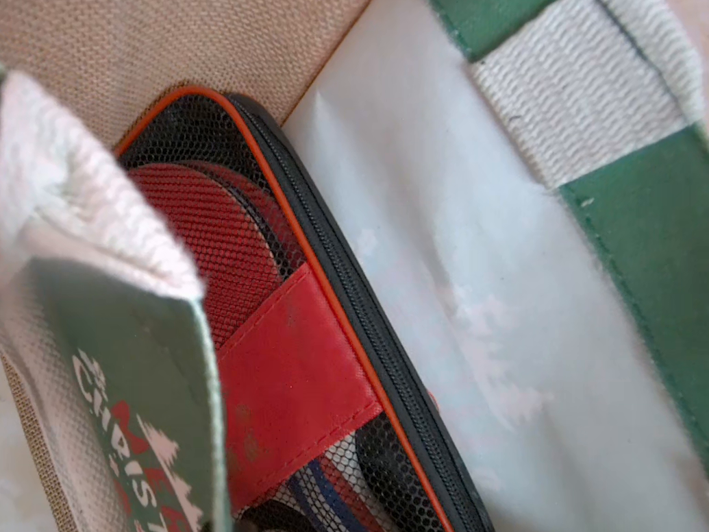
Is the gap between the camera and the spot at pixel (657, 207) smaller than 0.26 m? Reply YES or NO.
YES.
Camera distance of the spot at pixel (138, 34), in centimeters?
10.6 cm or so.
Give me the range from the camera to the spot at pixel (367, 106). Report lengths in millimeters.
Depth: 148 mm.
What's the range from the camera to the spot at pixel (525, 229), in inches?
That's 5.3 in.
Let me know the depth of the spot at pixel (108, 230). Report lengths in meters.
0.056 m or so.
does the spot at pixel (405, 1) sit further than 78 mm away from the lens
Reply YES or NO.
YES.
